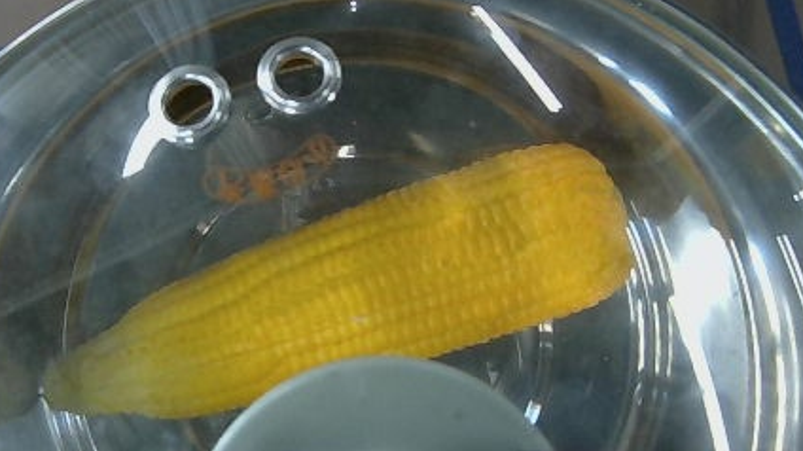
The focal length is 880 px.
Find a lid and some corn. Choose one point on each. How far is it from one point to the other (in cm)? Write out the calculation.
Lid: pixel (303, 61), depth ≈ 24.0 cm
Corn: pixel (493, 247), depth ≈ 24.0 cm
Difference across the image ≈ 7.3 cm
Depth difference = 24.0 - 24.0 = 0.0 cm
Total distance = √(difference across the image² + depth difference²) = √(7.3² + 0.0²) = 7.3 cm
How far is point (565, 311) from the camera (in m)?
0.248
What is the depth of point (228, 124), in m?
0.252
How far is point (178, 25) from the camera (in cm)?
21.6
